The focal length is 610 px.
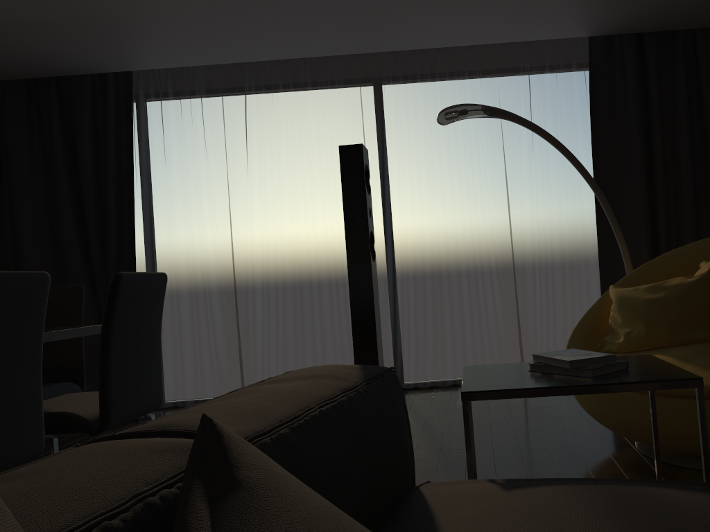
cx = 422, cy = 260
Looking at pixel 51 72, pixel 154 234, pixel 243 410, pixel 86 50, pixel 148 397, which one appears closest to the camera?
pixel 243 410

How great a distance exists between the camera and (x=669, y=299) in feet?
9.57

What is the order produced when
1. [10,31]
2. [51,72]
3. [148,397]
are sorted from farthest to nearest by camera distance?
[51,72], [10,31], [148,397]

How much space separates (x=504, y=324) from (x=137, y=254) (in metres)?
2.94

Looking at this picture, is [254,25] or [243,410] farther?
[254,25]

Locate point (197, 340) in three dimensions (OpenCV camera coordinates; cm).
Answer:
(-174, 63, 474)

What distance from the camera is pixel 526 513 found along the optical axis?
3.44 ft

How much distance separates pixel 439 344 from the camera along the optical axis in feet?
15.7

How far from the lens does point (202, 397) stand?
15.5 ft

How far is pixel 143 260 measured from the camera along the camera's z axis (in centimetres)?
474

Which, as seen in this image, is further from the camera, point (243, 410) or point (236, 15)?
point (236, 15)

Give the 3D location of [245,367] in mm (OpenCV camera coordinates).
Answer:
(-1382, 840, 4760)

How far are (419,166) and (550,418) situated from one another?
221cm

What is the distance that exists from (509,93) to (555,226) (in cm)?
112

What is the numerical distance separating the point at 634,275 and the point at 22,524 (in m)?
3.31

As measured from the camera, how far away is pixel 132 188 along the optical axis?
464cm

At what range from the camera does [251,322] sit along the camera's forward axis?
187 inches

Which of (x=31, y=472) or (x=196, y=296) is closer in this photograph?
(x=31, y=472)

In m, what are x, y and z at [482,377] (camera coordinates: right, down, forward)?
(0.17, 0.34, 1.75)

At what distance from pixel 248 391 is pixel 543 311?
3904 millimetres

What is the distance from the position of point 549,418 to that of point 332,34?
2775 millimetres

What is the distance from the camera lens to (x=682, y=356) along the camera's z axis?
263 centimetres

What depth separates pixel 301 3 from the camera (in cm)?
352
